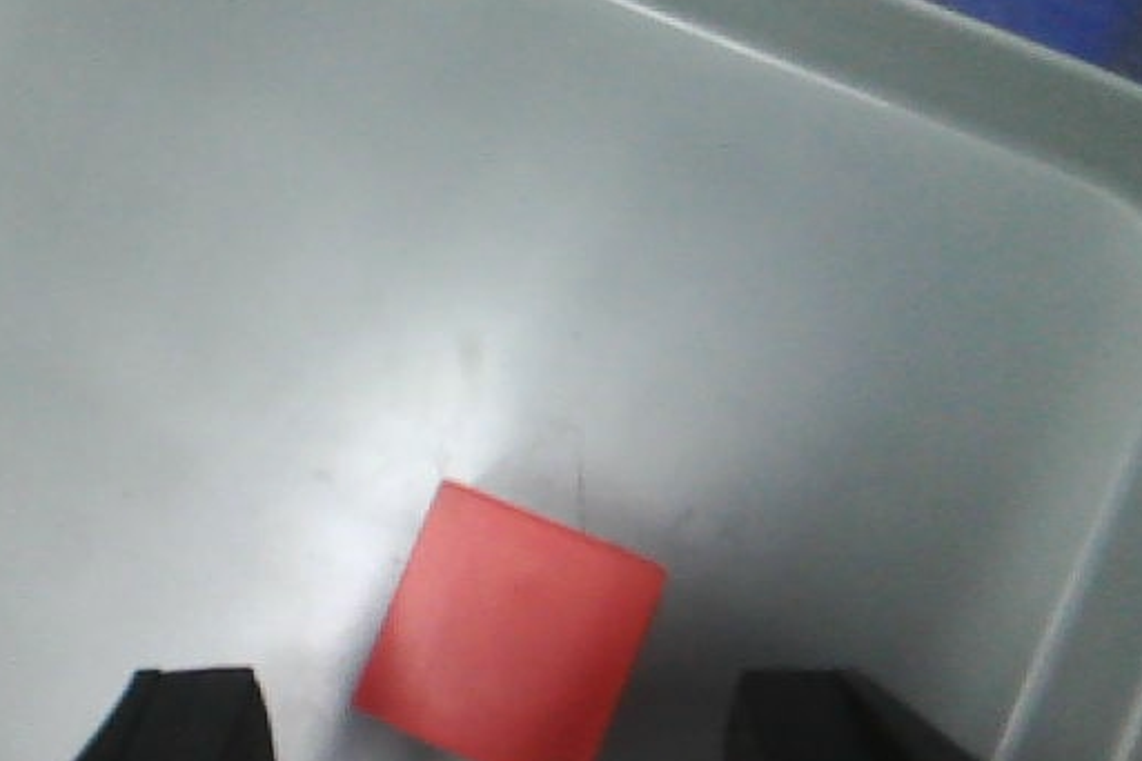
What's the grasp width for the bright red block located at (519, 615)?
3.4 centimeters
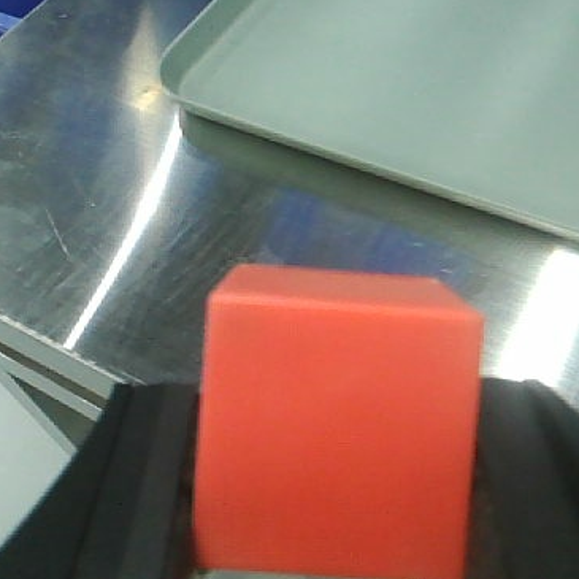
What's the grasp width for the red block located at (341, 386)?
3.3 centimeters
